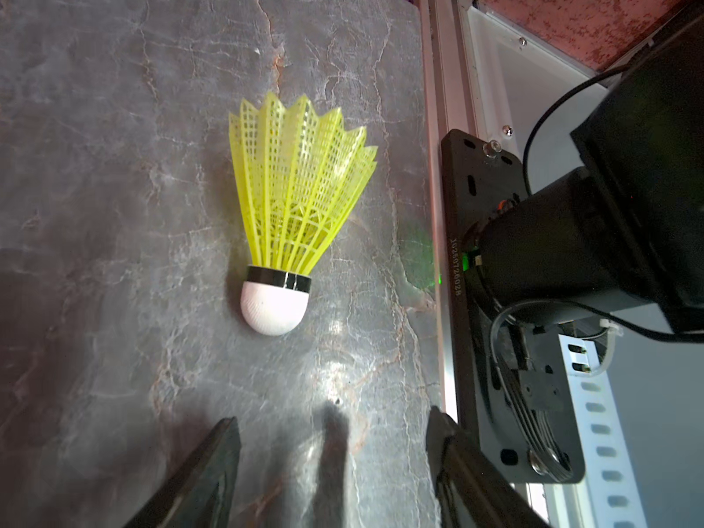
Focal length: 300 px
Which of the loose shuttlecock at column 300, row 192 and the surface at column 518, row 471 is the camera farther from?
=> My answer is the surface at column 518, row 471.
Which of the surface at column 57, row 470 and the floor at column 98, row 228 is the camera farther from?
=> My answer is the floor at column 98, row 228.
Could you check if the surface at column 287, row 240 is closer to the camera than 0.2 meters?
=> Yes.
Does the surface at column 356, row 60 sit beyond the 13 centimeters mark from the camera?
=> Yes.
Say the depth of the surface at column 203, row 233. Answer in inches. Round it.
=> 5 inches or so.
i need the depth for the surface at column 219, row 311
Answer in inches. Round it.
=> Somewhere near 5 inches.
